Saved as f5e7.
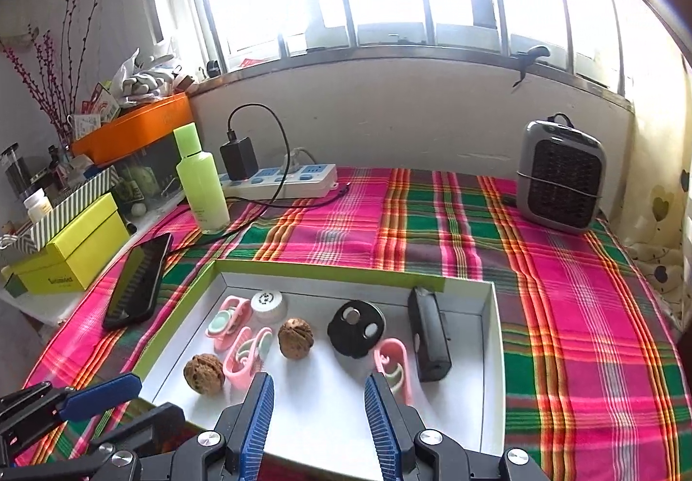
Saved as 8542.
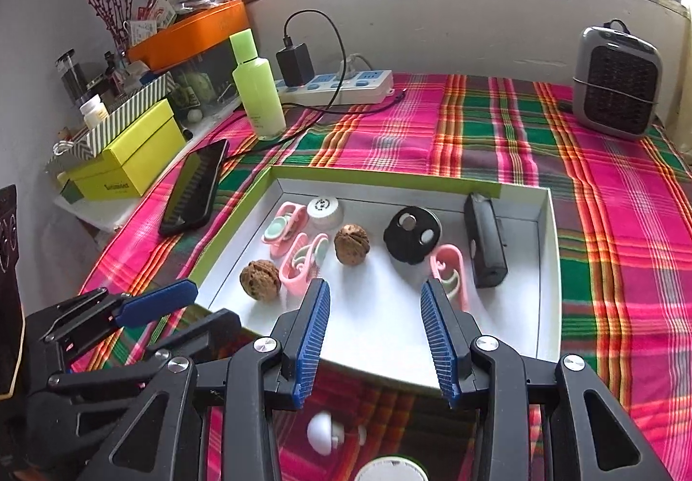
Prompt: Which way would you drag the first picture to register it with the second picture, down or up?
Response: up

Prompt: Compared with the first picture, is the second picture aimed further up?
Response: no

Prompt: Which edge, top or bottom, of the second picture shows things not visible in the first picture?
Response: bottom

